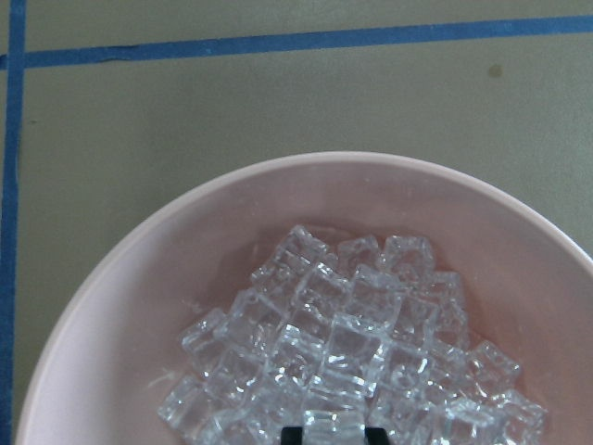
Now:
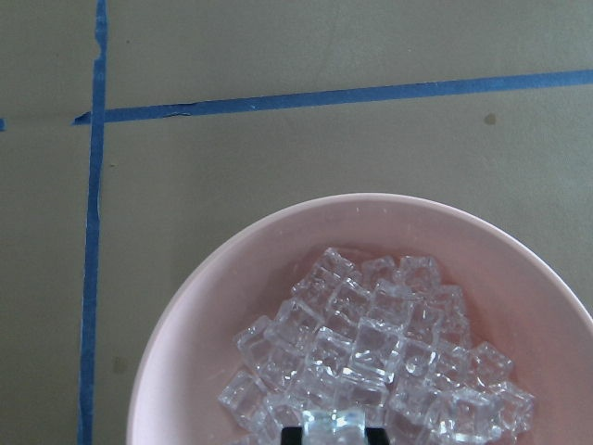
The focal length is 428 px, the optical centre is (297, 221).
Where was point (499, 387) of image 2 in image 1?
[504, 397]
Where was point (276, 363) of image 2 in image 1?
[229, 370]
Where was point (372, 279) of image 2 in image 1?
[350, 264]
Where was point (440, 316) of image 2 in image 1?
[433, 311]
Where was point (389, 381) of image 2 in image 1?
[369, 394]
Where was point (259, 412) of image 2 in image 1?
[207, 430]
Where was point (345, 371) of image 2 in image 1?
[314, 380]
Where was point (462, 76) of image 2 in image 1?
[463, 18]
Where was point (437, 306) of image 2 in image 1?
[430, 298]
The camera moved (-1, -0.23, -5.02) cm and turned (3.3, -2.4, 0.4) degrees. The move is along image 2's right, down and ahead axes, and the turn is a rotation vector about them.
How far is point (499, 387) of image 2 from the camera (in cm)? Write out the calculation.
Match in image 1: (504, 397)
Lens distortion: small
Without the rotation = (504, 397) rotated by (-3.3, 2.4, -0.4) degrees = (534, 429)
Disparity in y = 429 - 387 = 42 px
Pixels from centre = 429 - 221 = 208 px
Depth = (focal length * move down - pixels from centre * move ahead) / disparity = (428 * (-0.23) - 208 * (-5.02)) / 42 = (-98.44 - (-1044.16)) / 42 = 945.72 / 42 = 22.5 cm
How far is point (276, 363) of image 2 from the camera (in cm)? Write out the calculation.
Match in image 1: (229, 370)
Lens distortion: small
Without the rotation = (229, 370) rotated by (-3.3, 2.4, -0.4) degrees = (247, 398)
Disparity in y = 398 - 363 = 35 px
Pixels from centre = 398 - 221 = 177 px
Depth = (focal length * move down - pixels from centre * move ahead) / disparity = (428 * (-0.23) - 177 * (-5.02)) / 35 = (-98.44 - (-888.54)) / 35 = 790.1 / 35 = 22.6 cm
